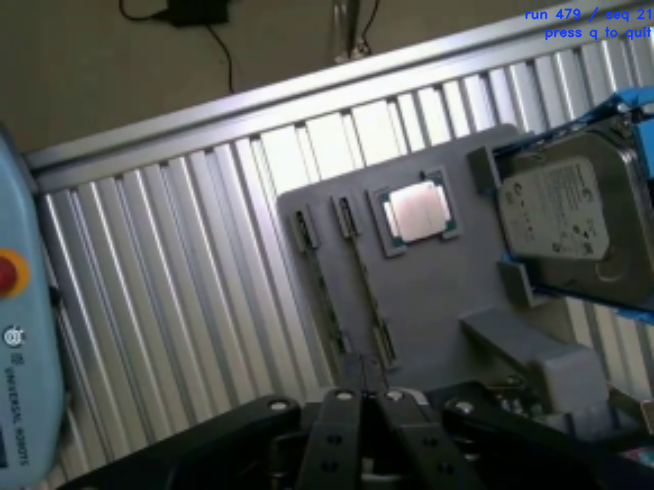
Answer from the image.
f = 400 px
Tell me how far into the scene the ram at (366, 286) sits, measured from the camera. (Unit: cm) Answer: 33.5 cm
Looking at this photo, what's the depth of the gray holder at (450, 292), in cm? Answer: 33.5 cm
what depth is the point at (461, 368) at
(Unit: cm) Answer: 33.8 cm
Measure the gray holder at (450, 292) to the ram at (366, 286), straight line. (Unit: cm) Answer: 7.0 cm
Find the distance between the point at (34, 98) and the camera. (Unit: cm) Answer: 116.9 cm
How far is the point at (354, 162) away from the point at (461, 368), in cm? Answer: 19.6 cm
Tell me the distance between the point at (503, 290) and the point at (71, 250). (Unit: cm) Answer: 36.9 cm
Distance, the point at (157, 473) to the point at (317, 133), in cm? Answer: 29.8 cm
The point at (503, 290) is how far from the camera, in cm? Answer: 33.6 cm
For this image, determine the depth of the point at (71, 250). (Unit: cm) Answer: 34.2 cm
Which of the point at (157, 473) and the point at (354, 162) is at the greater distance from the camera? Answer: the point at (354, 162)
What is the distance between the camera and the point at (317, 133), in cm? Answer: 33.7 cm
